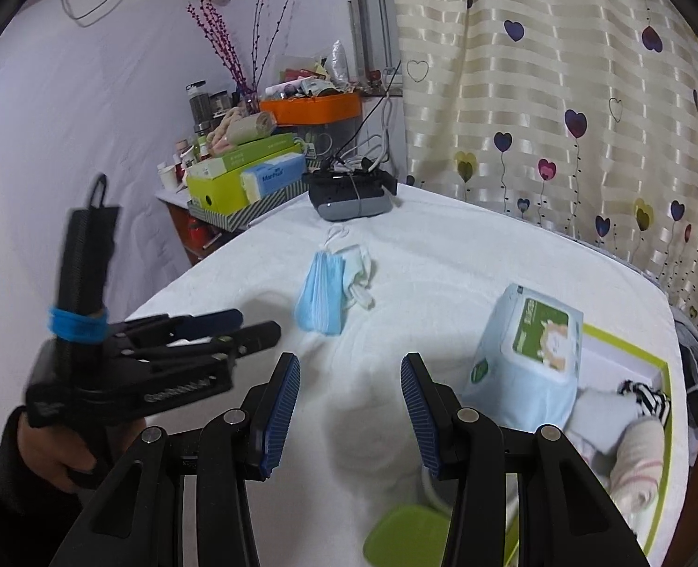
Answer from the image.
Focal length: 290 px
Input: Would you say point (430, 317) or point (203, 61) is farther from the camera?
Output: point (203, 61)
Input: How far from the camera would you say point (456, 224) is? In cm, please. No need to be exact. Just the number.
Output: 46
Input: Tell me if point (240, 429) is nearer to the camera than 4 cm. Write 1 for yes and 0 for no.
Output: 0
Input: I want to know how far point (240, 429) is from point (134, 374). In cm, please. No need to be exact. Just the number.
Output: 7
